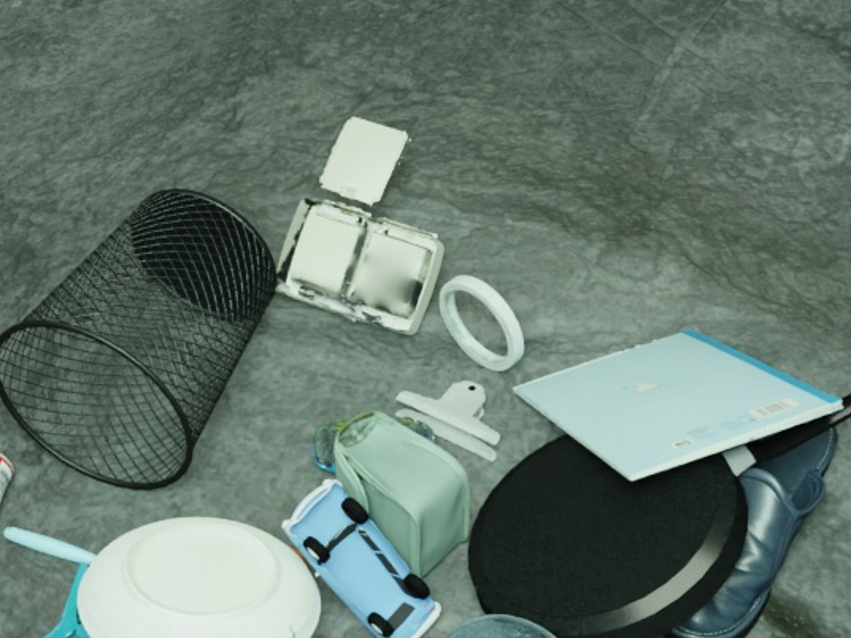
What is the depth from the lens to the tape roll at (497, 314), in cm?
128.8
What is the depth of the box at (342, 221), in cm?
134.6
